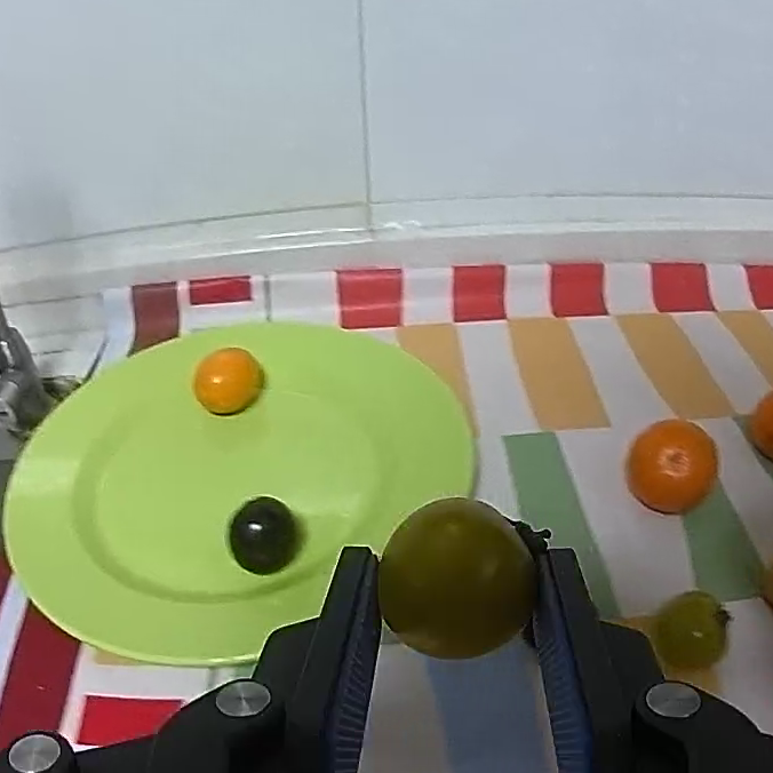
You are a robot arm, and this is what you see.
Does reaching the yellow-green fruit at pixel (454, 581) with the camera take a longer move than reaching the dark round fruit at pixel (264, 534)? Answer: no
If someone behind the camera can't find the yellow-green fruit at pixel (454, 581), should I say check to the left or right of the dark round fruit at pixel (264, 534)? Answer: right
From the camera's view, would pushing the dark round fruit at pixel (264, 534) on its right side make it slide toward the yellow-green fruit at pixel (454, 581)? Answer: no
